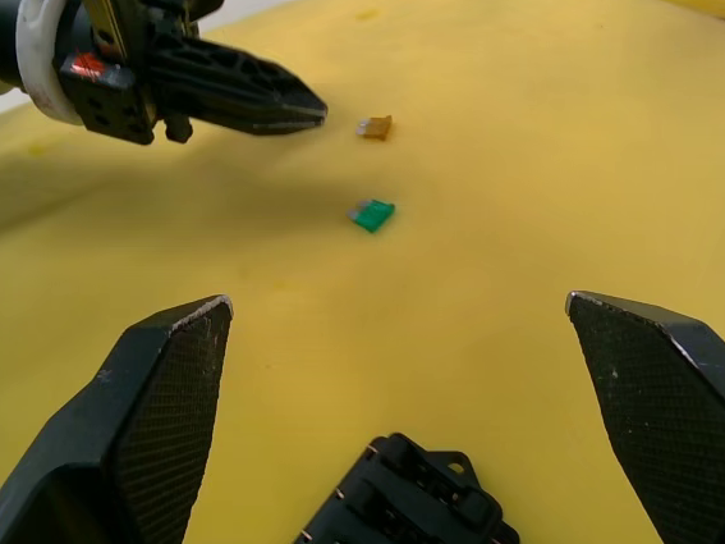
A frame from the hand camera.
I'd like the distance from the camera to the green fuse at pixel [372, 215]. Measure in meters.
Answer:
0.242 meters
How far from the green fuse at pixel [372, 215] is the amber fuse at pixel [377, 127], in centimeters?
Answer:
7.2 centimeters
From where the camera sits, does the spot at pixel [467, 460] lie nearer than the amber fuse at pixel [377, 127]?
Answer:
yes
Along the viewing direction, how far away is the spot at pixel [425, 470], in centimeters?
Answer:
14.5 centimeters
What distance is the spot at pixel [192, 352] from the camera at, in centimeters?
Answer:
8.1 centimeters
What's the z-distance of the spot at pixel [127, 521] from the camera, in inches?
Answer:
2.4 inches
